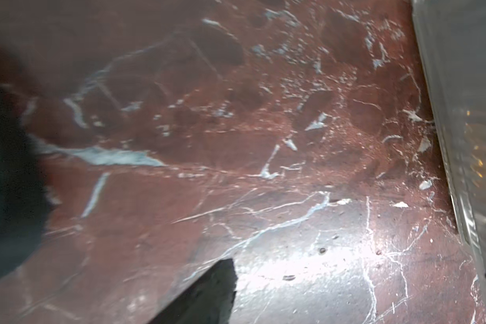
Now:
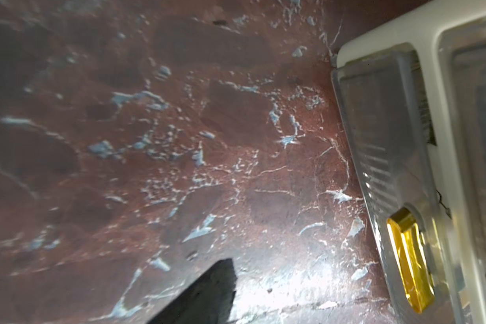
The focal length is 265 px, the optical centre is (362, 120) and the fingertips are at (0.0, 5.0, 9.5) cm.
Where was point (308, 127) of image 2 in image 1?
[391, 55]
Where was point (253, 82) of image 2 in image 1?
[355, 13]
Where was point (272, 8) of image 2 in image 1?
out of view
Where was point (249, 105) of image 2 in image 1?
[351, 31]
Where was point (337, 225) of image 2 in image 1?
[410, 140]
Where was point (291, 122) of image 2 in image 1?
[380, 49]
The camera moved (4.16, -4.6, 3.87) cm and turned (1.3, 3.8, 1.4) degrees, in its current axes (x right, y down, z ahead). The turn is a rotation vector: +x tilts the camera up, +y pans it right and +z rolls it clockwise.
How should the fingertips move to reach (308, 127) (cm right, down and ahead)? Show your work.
Match in image 1: (391, 55)
Lens distortion: small, but non-square pixels can throw off triangulation
Estimated depth ≈ 16.4 cm
Right of the camera = (x - centre x) · depth / focal length = (308 - 362) · 16.4 / 265 = -3.3 cm
Down from the camera = (y - centre y) · depth / focal length = (127 - 120) · 16.4 / 265 = 0.4 cm
From the fingertips = (right, down, depth) - fingertips = (-3.3, 0.4, 16.4) - (0.0, 5.0, 9.5) = (-3.3, -4.6, 6.9) cm
Would the fingertips close on that exact spot? no
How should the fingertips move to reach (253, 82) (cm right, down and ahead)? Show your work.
Match in image 1: (355, 13)
Lens distortion: small
Without the rotation = (355, 13) rotated by (-1.3, -3.8, -1.4) degrees = (335, 20)
Shift in x = 335 - 253 = 82 px
Pixels from centre = 335 - 362 = -27 px
Depth = (focal length · move right - pixels from centre · move ahead) / shift = (265 · 4.16 - (-27) · 3.87) / 82 = (1102.4 - (-104.49)) / 82 = 1206.89 / 82 = 14.7 cm
Right of the camera ≈ -6.0 cm
Down from the camera ≈ -1.9 cm
From the fingertips = (right, down, depth) - fingertips = (-6.0, -1.9, 14.7) - (0.0, 5.0, 9.5) = (-6.0, -6.9, 5.2) cm
Would the fingertips close on that exact spot? no
